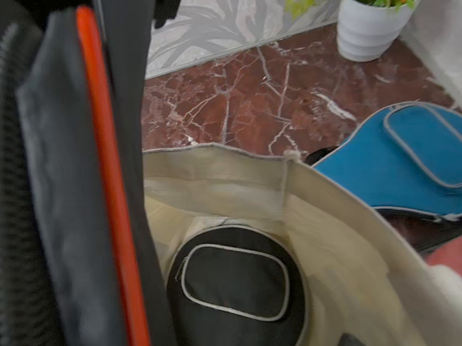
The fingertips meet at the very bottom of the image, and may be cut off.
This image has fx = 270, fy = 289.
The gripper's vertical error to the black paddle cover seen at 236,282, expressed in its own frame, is 19 centimeters down.
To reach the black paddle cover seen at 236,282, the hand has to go right.
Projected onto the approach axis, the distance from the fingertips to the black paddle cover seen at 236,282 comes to 22 centimeters.
